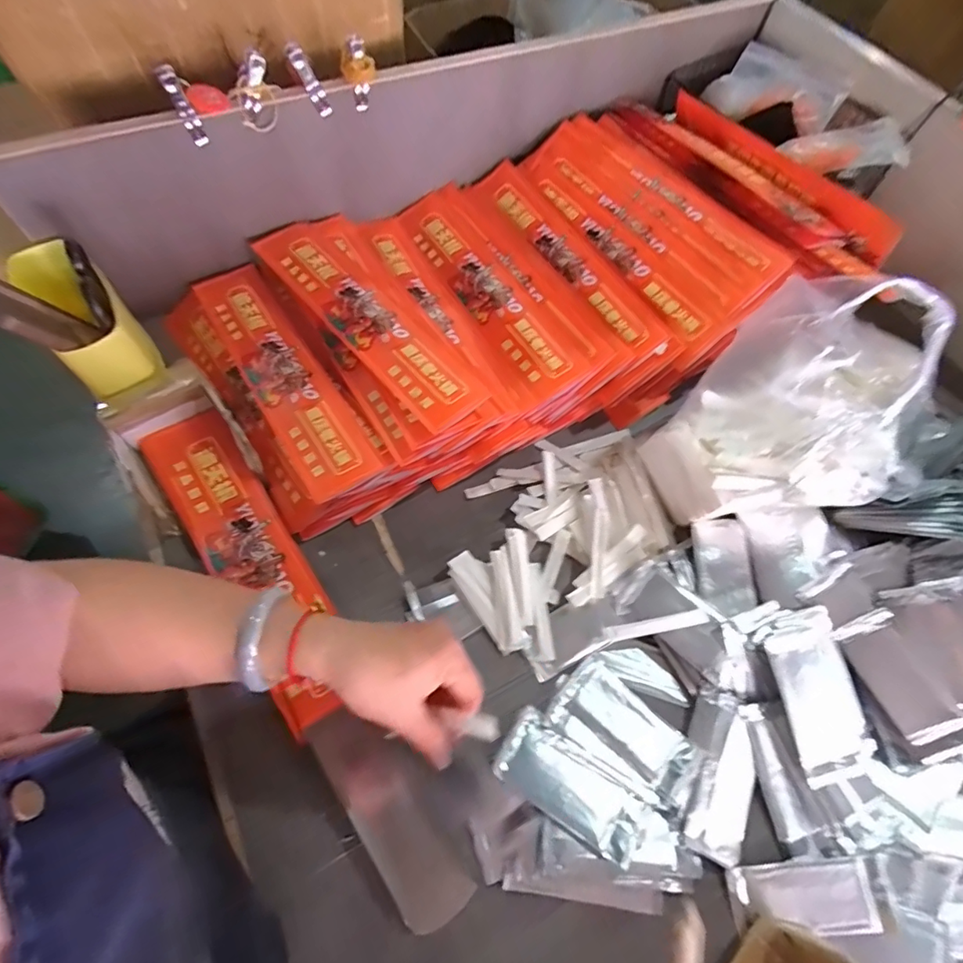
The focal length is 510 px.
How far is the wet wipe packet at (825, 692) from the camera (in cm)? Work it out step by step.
Edges: (787, 610), (843, 770)
Physical span ≈ 14.6 cm
Span in the image = √((843 - 787)² + (770 - 610)²) = 170 px
Distance from the camera = focal length × physical span / span in the image = 510 × 14.6 / 170 = 43.8 cm
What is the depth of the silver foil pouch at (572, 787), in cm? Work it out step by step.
Edges: (506, 736), (634, 850)
Physical span ≈ 14.0 cm
Span in the image = √((634 - 506)² + (850 - 736)²) = 171 px
Distance from the camera = focal length × physical span / span in the image = 510 × 14.0 / 171 = 41.8 cm
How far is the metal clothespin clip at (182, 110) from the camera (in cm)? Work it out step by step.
Edges: (161, 64), (207, 145)
Physical span ≈ 8.7 cm
Span in the image = √((207 - 161)² + (145 - 64)²) = 93 px
Distance from the camera = focal length × physical span / span in the image = 510 × 8.7 / 93 = 47.7 cm
